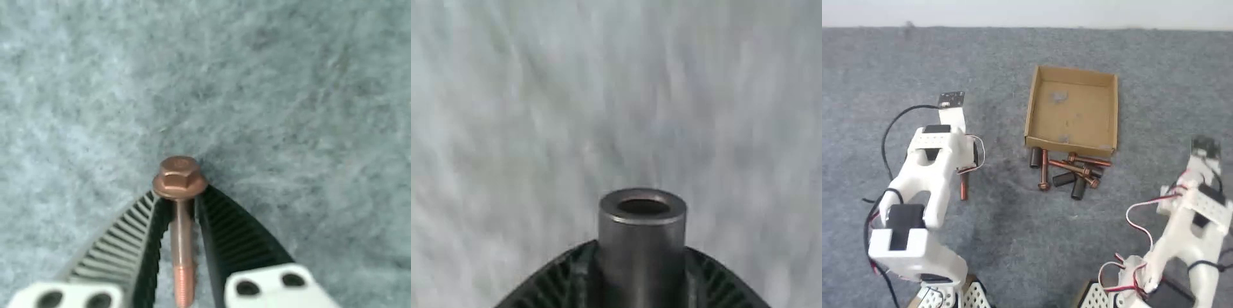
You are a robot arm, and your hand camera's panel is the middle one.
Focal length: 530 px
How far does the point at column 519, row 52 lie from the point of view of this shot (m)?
0.135 m

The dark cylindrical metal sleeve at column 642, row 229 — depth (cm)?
10.4 cm

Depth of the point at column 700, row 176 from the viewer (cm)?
13.9 cm

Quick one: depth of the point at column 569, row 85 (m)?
0.136 m

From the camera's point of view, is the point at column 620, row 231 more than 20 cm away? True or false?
false

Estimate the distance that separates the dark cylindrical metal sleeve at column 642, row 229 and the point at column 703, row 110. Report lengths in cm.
4.5 cm

